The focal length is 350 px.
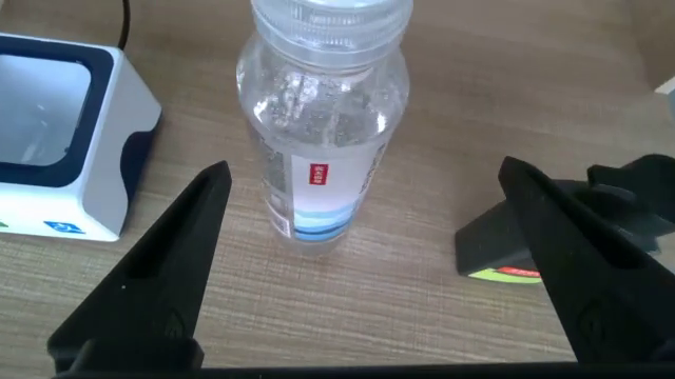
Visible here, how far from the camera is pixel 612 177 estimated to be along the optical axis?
14.5cm

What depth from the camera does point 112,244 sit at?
0.230 m

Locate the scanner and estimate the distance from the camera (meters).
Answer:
(100, 195), 0.202 meters

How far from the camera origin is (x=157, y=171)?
0.254 m

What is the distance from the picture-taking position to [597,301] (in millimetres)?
75

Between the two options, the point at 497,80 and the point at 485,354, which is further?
the point at 497,80

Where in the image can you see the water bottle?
(321, 137)

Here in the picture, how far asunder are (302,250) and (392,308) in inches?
3.03

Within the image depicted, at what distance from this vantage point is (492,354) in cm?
23.7

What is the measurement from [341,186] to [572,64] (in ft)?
1.140

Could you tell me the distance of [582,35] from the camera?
0.365 meters

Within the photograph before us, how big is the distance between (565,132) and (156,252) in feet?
1.164

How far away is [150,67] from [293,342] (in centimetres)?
24.8

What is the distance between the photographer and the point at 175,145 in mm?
263

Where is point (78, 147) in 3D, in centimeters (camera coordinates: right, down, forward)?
(-14.4, -2.3, 19.1)

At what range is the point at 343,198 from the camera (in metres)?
0.141

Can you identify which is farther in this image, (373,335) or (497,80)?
(497,80)

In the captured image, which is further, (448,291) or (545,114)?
(545,114)

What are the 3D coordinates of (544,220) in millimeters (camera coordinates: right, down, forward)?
(58, 9, 95)
